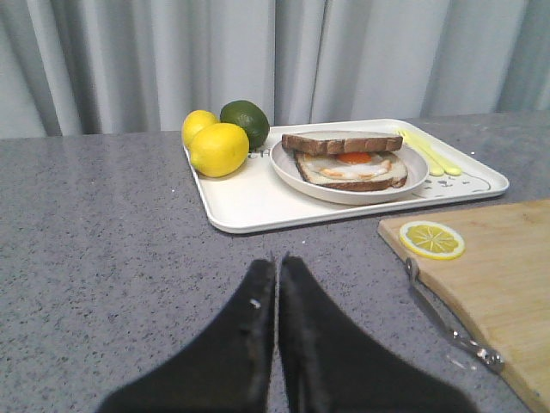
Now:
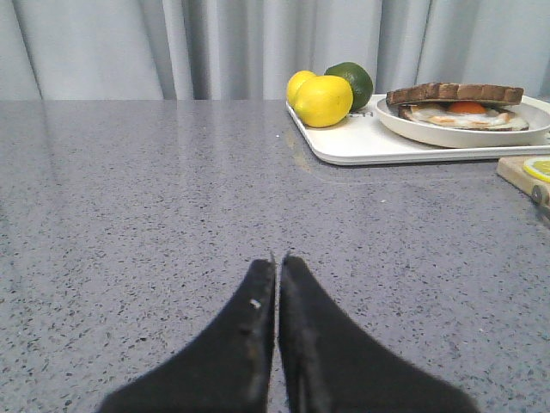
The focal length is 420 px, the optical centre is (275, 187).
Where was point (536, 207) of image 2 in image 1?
[409, 279]
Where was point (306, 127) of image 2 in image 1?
[203, 179]
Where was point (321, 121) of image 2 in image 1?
[218, 172]
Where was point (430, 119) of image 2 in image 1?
[321, 171]
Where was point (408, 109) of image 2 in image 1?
[302, 157]
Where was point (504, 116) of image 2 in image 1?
[387, 164]
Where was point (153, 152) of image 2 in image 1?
[31, 227]
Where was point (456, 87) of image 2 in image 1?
[343, 142]
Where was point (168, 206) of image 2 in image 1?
[47, 317]
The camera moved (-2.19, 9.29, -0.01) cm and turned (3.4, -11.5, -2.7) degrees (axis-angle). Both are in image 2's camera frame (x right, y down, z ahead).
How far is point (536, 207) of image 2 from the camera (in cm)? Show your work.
Match in image 1: (409, 279)
Lens distortion: small
Without the rotation = (409, 279) rotated by (-3.4, 11.5, 2.7) degrees = (507, 324)
Parallax in y = 324 - 207 = 117 px
Pixels from centre = 324 - 187 = 137 px
Depth = (focal length * move down - pixels from centre * move ahead) / parallax = (420 * 9.29 - 137 * (-0.01)) / 117 = (3901.8 - (-1.37)) / 117 = 3903.17 / 117 = 33.4 cm
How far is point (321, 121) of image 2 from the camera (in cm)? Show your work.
Match in image 1: (218, 172)
Lens distortion: small
Without the rotation = (218, 172) rotated by (-3.4, 11.5, 2.7) degrees = (303, 196)
Parallax in y = 196 - 121 = 75 px
Pixels from centre = 196 - 187 = 9 px
Depth = (focal length * move down - pixels from centre * move ahead) / parallax = (420 * 9.29 - 9 * (-0.01)) / 75 = (3901.8 - (-0.09)) / 75 = 3901.89 / 75 = 52.0 cm
